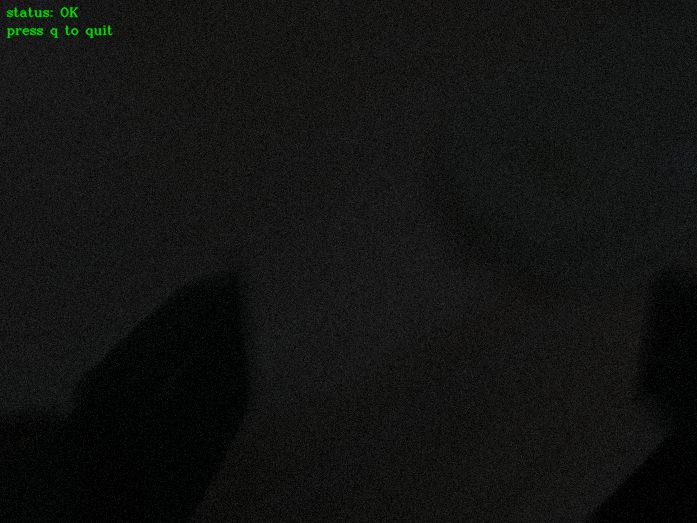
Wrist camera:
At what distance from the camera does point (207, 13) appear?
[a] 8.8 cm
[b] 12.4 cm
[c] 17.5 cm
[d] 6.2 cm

c

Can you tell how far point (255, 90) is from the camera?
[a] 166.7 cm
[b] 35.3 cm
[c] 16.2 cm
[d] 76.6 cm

c

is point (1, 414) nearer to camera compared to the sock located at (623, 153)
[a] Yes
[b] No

a

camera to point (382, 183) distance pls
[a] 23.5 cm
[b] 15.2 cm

b

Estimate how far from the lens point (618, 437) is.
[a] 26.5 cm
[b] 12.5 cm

b

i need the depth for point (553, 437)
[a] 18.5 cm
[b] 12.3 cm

b

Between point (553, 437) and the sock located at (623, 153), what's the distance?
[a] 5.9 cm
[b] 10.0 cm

b

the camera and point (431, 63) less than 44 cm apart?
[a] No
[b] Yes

b

